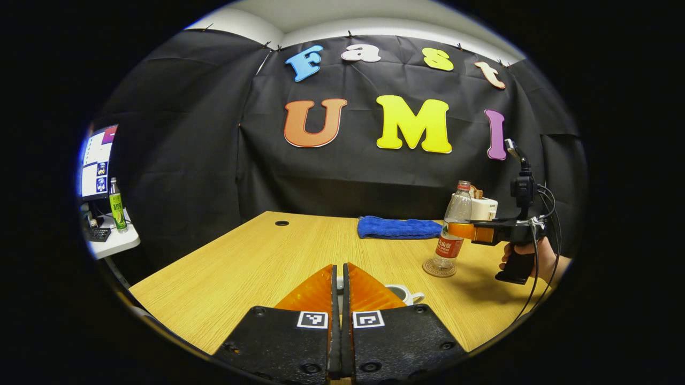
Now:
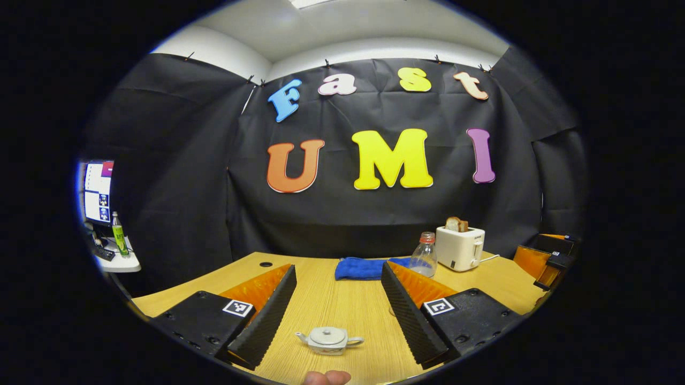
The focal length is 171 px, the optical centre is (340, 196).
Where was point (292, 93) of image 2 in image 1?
[313, 56]
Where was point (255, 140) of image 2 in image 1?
[271, 98]
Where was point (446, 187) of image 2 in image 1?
[463, 157]
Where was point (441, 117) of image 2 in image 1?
[461, 95]
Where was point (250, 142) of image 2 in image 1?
[265, 99]
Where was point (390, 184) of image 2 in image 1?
[412, 145]
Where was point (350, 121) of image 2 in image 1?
[374, 85]
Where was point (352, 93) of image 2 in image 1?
[376, 62]
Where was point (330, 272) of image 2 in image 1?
[352, 230]
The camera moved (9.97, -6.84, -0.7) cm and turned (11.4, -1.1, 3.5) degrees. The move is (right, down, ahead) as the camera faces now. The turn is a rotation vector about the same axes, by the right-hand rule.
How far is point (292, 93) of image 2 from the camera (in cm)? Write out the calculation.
Match in image 1: (313, 56)
Lens distortion: too large to triangulate
Estimated depth ~ 89.8 cm
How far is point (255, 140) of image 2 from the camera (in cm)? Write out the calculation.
Match in image 1: (271, 98)
Lens distortion: too large to triangulate
Estimated depth ~ 86.9 cm
